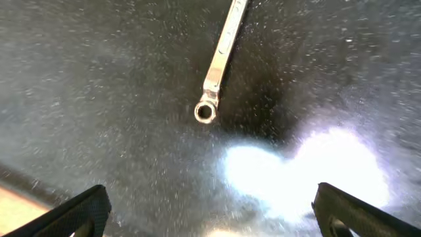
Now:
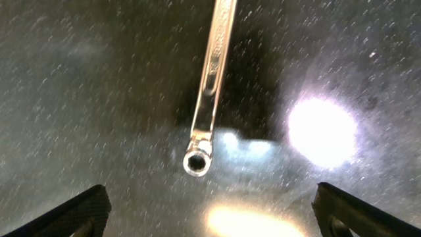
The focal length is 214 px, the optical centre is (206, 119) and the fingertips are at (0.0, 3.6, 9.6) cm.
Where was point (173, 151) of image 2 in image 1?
[188, 105]
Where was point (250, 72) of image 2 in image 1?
[255, 46]
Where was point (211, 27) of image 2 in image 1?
[230, 8]
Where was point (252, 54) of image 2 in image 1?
[257, 33]
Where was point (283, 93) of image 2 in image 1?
[279, 65]
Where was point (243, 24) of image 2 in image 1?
[253, 11]
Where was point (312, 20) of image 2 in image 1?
[304, 12]
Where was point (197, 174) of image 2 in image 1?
[204, 122]
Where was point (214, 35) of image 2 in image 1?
[231, 13]
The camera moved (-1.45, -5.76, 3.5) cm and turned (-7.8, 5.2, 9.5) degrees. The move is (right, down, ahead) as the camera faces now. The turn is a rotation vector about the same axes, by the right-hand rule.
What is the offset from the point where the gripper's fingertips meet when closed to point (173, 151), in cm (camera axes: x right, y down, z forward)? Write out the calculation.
In image 1: (188, 105)
Lens distortion: small
Corrected for the turn = (188, 105) rotated by (7.8, -5.2, -9.5) degrees = (163, 80)
Shift in y = 80 - 151 = -71 px
Pixels from centre = 80 - 119 = -39 px
Depth = (focal length · move down - pixels from centre · move ahead) / shift = (214 · (-5.76) - (-39) · 3.5) / (-71) = (-1232.64 - (-136.5)) / (-71) = -1096.14 / (-71) = 15.4 cm
Right of the camera = (x - centre x) · depth / focal length = (173 - 206) · 15.4 / 214 = -2.4 cm
Down from the camera = (y - centre y) · depth / focal length = (151 - 119) · 15.4 / 214 = 2.3 cm
From the fingertips = (right, down, depth) - fingertips = (-2.4, 2.3, 15.4) - (0.0, 3.6, 9.6) = (-2.4, -1.3, 5.8) cm
If I closed now, would that point be between the fingertips? no
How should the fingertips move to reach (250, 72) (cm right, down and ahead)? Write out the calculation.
In image 1: (255, 46)
Lens distortion: small
Corrected for the turn = (255, 46) rotated by (7.8, -5.2, -9.5) degrees = (222, 7)
Shift in y = 7 - 72 = -65 px
Pixels from centre = 7 - 119 = -112 px
Depth = (focal length · move down - pixels from centre · move ahead) / shift = (214 · (-5.76) - (-112) · 3.5) / (-65) = (-1232.64 - (-392)) / (-65) = -840.64 / (-65) = 12.9 cm
Right of the camera = (x - centre x) · depth / focal length = (250 - 206) · 12.9 / 214 = 2.7 cm
Down from the camera = (y - centre y) · depth / focal length = (72 - 119) · 12.9 / 214 = -2.8 cm
From the fingertips = (right, down, depth) - fingertips = (2.7, -2.8, 12.9) - (0.0, 3.6, 9.6) = (2.7, -6.4, 3.3) cm
If I closed now, would that point be between the fingertips? no
